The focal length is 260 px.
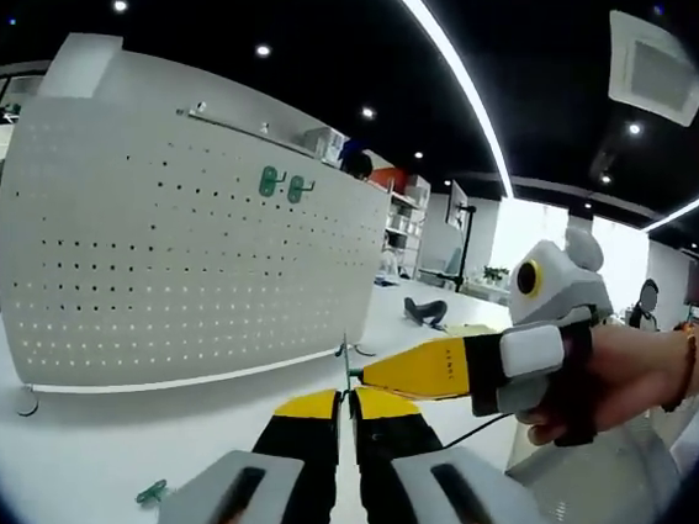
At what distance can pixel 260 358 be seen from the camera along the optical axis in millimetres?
415

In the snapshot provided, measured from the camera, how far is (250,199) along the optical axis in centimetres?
34.4

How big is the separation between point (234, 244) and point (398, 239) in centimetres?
448.2

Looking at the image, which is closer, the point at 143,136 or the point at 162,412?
the point at 143,136

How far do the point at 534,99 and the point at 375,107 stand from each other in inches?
89.29

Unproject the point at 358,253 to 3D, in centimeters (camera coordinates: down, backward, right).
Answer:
(-1.8, -55.3, 1.8)

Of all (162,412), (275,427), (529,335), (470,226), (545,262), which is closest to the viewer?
(275,427)

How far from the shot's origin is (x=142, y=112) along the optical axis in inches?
7.66

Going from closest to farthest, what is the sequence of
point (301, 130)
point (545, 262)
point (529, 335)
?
point (529, 335), point (545, 262), point (301, 130)

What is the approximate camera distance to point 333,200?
46.6 cm

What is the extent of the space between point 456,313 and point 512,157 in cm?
391.0

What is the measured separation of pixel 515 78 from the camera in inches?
71.32

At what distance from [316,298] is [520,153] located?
447.6cm

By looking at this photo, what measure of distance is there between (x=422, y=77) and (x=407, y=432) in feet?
10.89

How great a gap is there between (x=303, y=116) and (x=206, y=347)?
354.1 cm

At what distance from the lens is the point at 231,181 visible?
0.32 metres

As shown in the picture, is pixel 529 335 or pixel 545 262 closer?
pixel 529 335

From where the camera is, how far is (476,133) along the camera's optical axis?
10.848 ft

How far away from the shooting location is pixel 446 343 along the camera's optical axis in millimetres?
107

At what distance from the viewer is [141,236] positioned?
0.778 feet

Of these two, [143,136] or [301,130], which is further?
[301,130]

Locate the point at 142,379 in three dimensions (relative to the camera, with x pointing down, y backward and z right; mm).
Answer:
(165, -253, -292)

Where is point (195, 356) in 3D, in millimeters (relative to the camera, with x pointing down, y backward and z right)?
(140, -319, -228)
